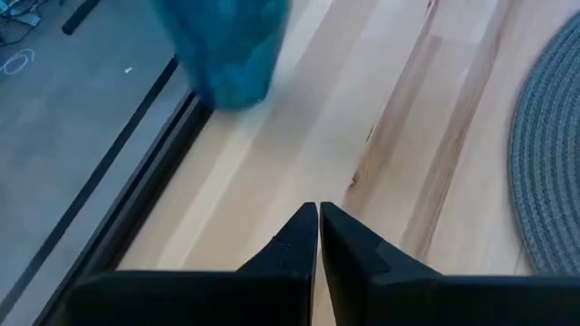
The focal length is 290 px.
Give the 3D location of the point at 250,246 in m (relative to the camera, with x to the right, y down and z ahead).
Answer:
(-0.029, 0.057, 0.206)

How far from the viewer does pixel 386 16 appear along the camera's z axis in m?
0.245

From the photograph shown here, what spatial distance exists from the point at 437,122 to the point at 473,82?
3.9cm

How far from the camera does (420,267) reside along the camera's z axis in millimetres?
61

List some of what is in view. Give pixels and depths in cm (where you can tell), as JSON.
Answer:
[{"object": "cup", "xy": [231, 45]}, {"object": "grey mat", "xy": [548, 172], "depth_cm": 16.8}]

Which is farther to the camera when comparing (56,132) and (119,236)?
(56,132)

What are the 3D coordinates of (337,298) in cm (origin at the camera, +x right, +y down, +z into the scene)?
(1.3, 3.7, 8.2)

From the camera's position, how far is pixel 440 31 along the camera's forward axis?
22.4 centimetres

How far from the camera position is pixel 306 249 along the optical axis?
68mm

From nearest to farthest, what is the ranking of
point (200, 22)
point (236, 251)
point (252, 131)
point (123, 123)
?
point (200, 22)
point (236, 251)
point (252, 131)
point (123, 123)

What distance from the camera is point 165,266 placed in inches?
8.66

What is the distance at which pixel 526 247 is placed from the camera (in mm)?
158

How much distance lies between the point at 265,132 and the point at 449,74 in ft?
0.470

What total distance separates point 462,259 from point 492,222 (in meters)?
0.028

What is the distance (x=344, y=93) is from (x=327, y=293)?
14.6 centimetres

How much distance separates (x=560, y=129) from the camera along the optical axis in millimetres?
174

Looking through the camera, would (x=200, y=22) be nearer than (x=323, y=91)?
Yes

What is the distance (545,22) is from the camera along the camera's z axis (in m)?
0.202
